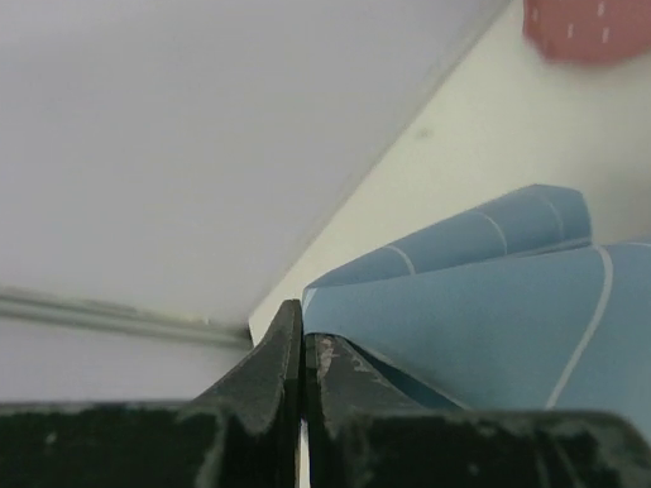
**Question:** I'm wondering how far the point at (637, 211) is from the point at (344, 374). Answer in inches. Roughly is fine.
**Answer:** 17 in

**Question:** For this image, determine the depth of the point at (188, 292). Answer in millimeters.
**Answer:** 785 mm

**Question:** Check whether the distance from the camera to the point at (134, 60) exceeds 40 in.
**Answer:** no

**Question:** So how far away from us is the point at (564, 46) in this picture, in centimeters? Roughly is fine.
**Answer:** 50 cm

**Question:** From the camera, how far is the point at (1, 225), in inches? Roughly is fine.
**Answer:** 23 in

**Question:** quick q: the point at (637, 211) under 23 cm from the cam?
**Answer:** no

